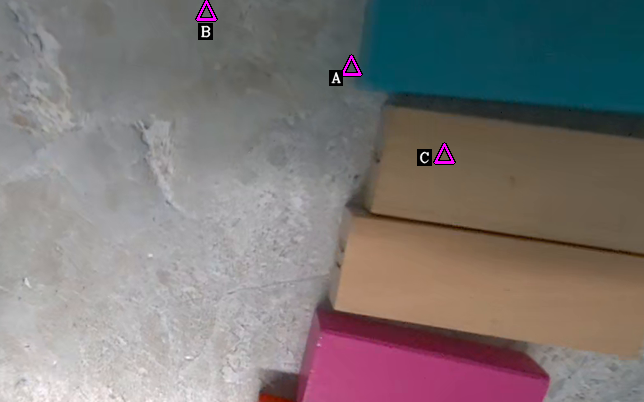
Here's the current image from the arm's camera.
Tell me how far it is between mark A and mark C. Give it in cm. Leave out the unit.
3.3
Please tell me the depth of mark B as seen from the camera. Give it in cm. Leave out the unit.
15.3
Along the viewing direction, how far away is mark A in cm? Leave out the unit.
16.1
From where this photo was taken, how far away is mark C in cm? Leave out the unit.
15.2
